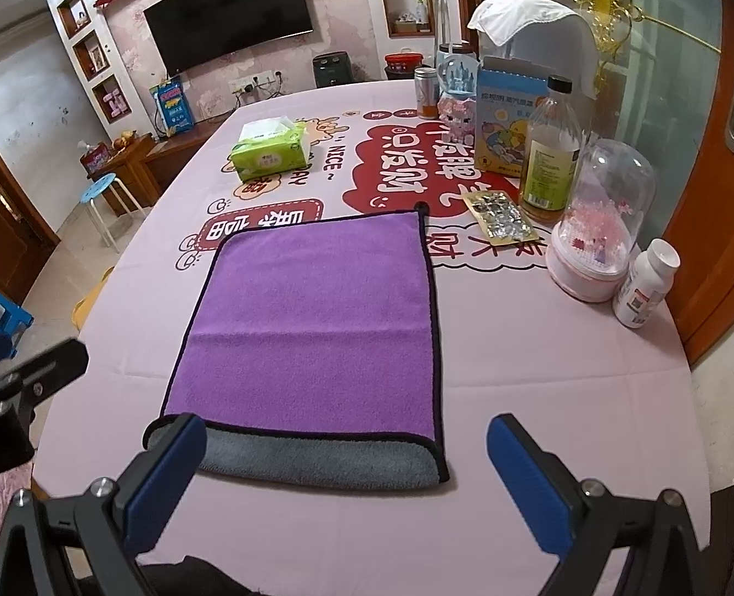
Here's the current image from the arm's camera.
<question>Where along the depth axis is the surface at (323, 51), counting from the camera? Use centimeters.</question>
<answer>About 176.5 cm.</answer>
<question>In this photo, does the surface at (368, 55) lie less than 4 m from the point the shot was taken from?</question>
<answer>Yes</answer>
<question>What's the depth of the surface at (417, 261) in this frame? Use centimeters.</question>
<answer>About 39.4 cm from the camera.</answer>
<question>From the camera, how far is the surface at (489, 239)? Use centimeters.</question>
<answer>I'd estimate 40.2 cm.</answer>
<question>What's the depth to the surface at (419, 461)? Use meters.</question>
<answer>Somewhere near 0.247 m.</answer>
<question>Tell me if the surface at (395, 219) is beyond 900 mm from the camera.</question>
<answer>No</answer>
